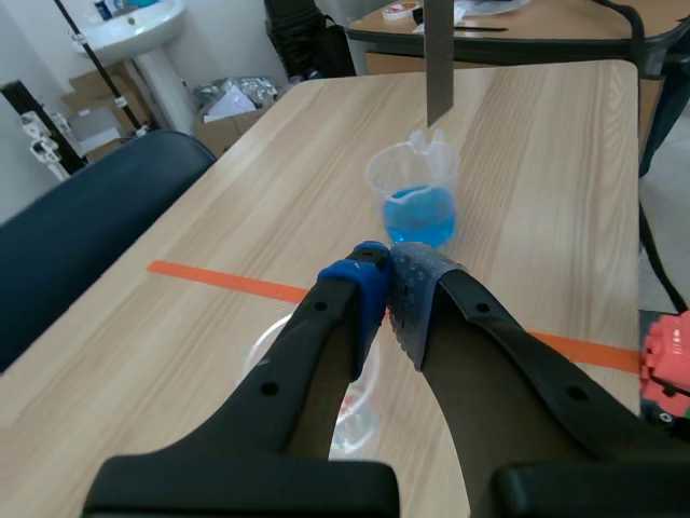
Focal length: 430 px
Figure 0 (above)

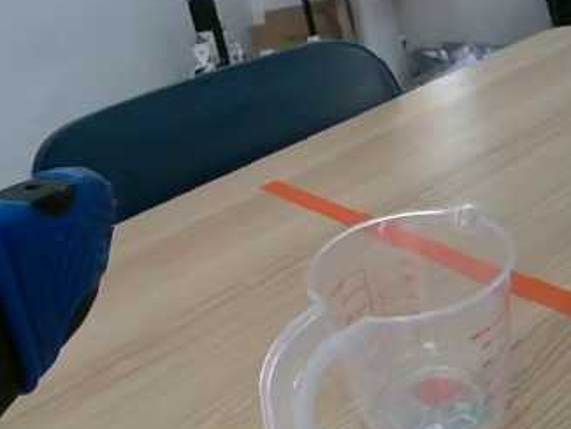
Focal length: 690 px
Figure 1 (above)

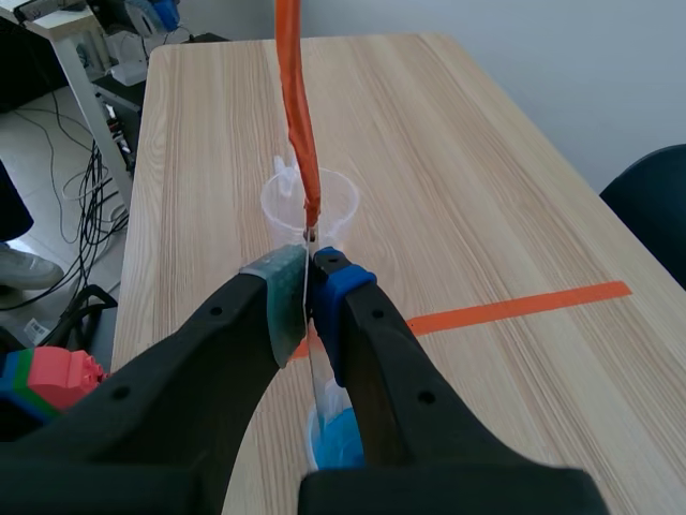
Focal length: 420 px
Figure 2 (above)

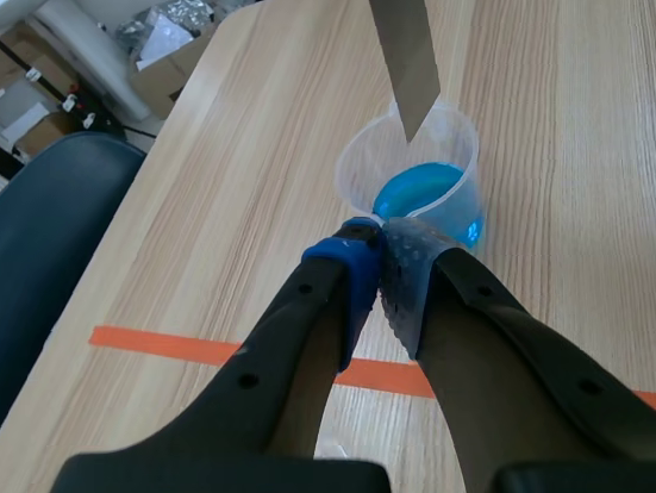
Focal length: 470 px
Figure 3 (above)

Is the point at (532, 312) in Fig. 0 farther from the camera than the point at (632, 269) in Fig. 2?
no
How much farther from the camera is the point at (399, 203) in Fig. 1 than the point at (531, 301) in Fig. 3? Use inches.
10.2
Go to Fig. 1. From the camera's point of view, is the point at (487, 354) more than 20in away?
no
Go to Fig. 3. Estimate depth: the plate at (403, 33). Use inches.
7.6
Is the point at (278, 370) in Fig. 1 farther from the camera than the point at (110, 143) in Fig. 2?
no
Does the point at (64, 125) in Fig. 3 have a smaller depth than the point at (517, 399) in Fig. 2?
no
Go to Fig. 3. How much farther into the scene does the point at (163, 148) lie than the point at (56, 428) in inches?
7.1
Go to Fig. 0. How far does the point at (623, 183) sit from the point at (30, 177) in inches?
88.0
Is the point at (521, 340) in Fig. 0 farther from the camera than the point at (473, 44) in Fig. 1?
no
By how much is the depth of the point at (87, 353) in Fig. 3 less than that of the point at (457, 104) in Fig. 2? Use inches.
9.6
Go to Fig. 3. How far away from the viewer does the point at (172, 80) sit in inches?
82.2
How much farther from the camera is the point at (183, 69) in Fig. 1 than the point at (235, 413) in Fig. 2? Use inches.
96.1
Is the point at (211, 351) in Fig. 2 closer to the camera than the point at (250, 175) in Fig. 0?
yes
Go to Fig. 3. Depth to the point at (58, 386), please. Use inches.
17.6
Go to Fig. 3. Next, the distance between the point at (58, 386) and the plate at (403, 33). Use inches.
17.4
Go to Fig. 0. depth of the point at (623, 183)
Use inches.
17.7
